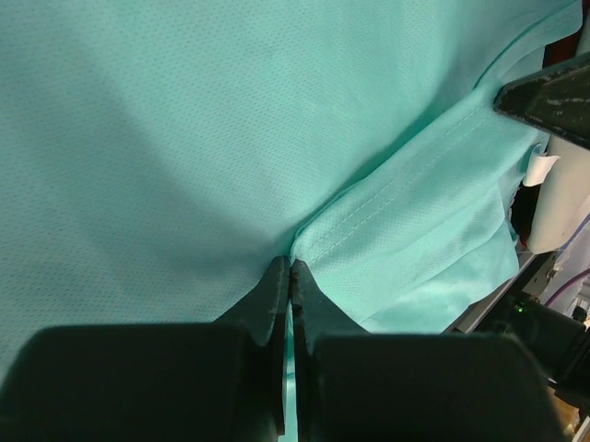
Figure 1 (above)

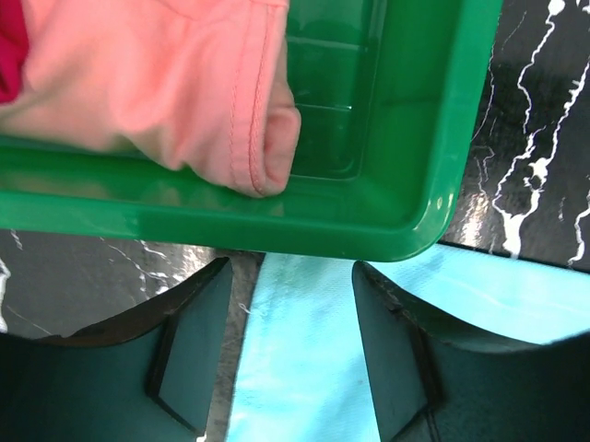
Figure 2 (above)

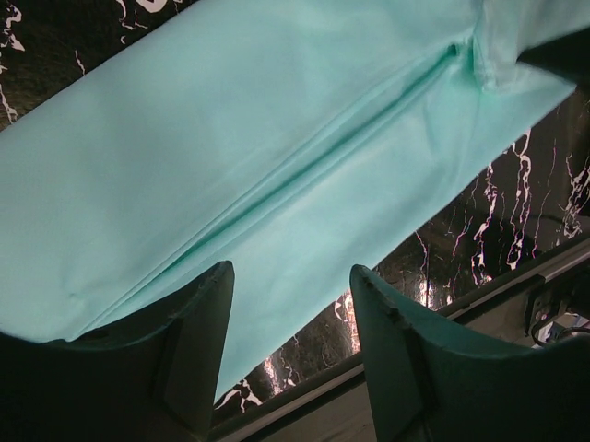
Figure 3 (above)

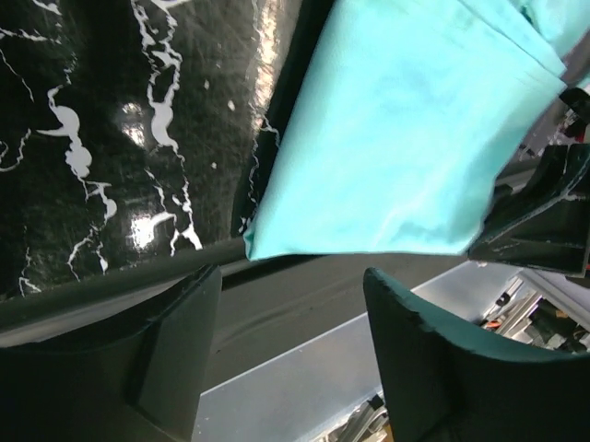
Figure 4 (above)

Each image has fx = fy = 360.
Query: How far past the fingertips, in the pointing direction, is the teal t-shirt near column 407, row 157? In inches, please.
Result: 4.1
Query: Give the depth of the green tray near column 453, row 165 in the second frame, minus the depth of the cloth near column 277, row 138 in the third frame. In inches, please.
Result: -5.2
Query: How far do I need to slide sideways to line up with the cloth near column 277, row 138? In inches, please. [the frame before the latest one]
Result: left: 0.4
